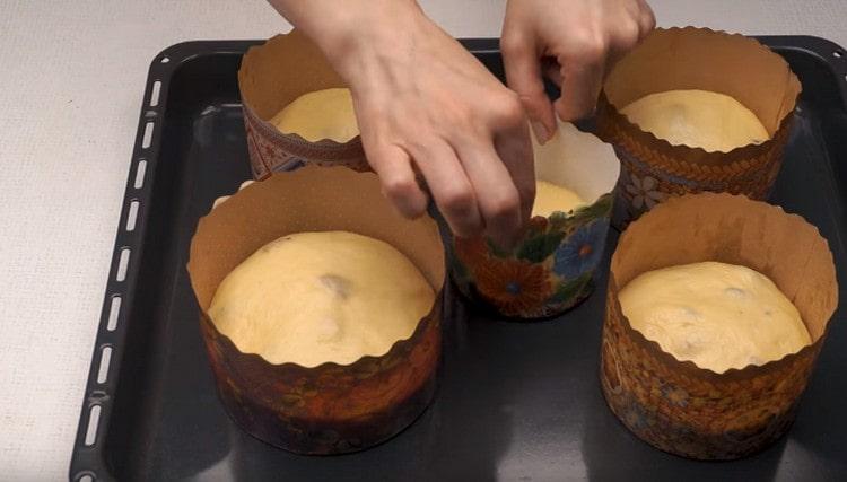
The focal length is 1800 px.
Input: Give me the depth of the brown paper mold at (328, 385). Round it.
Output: Relative to the camera, the brown paper mold at (328, 385) sits at a depth of 86 cm.
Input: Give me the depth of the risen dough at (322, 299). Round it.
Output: Relative to the camera, the risen dough at (322, 299) sits at a depth of 91 cm.
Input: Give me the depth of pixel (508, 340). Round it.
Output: Relative to the camera, pixel (508, 340) sits at a depth of 97 cm.
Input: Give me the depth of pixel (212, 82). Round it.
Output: Relative to the camera, pixel (212, 82) sits at a depth of 111 cm.
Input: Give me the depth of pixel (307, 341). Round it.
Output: Relative to the camera, pixel (307, 341) sits at a depth of 89 cm.
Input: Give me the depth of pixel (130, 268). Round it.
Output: Relative to the camera, pixel (130, 268) sits at a depth of 98 cm.
